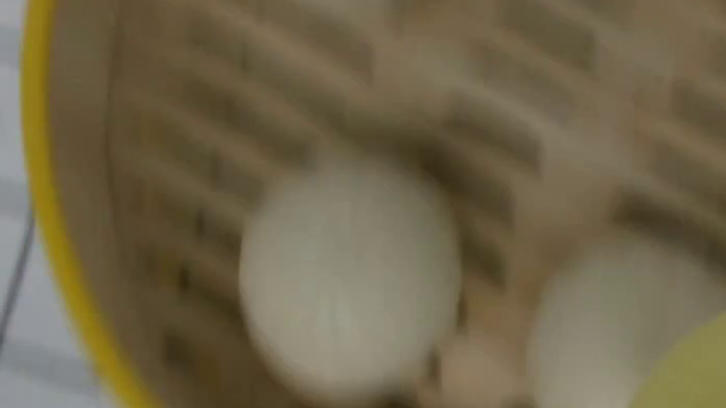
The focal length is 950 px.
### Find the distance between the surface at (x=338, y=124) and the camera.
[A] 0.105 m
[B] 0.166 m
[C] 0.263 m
[C] 0.263 m

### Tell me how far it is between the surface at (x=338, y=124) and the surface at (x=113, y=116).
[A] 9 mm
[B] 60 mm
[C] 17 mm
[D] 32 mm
[B] 60 mm

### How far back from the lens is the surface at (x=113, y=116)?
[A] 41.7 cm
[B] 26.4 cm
[B] 26.4 cm

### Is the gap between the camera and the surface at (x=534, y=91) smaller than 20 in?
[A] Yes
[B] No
[A] Yes

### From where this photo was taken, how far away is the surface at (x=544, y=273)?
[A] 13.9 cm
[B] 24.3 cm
[B] 24.3 cm

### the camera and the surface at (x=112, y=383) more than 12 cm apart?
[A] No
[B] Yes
[B] Yes

